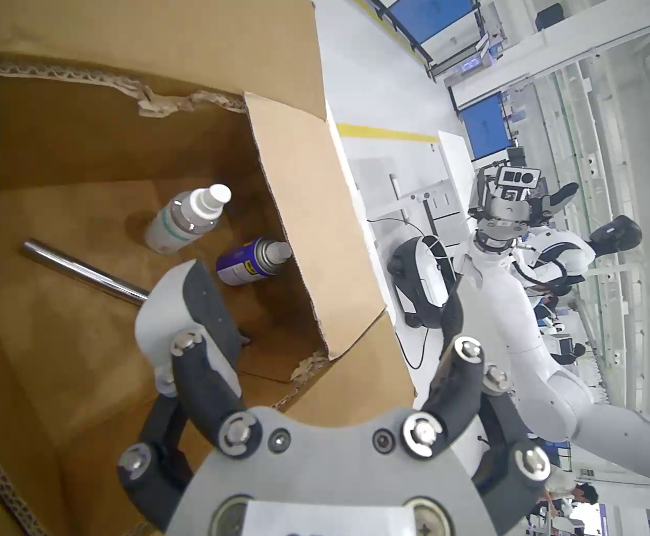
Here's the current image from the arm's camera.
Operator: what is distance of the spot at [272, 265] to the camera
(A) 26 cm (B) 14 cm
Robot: (A)
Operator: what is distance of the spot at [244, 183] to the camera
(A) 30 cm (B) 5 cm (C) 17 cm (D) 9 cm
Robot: (A)
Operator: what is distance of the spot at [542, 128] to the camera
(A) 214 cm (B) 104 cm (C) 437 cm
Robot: (C)
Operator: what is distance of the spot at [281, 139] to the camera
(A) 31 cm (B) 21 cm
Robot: (B)
